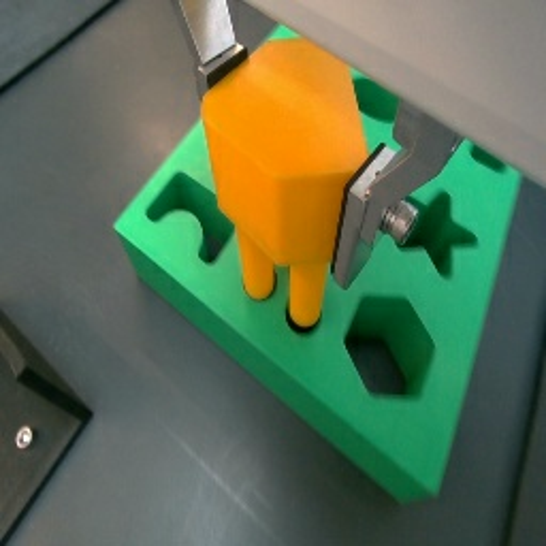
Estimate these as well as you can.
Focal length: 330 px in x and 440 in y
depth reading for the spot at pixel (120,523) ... 201 mm.
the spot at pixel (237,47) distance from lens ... 141 mm.
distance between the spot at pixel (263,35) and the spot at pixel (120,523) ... 392 mm.
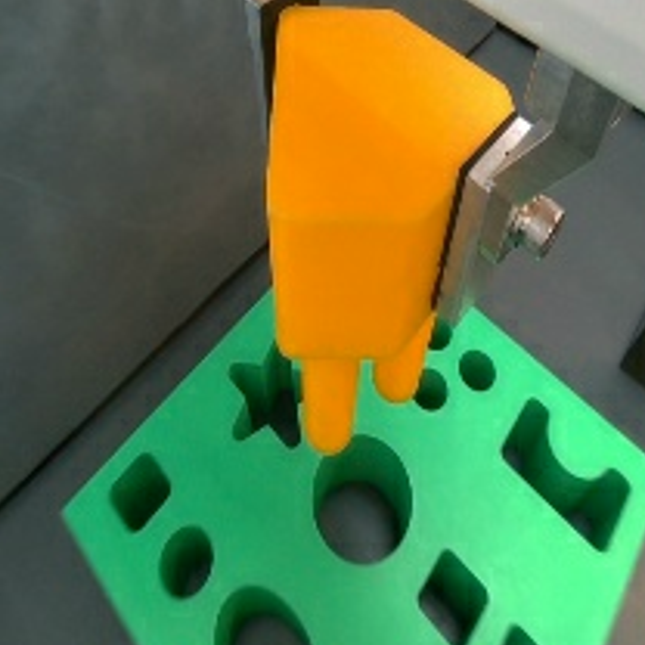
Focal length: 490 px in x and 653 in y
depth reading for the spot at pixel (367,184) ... 104 mm.
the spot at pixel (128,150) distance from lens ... 330 mm.
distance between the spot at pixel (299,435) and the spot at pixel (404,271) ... 227 mm.
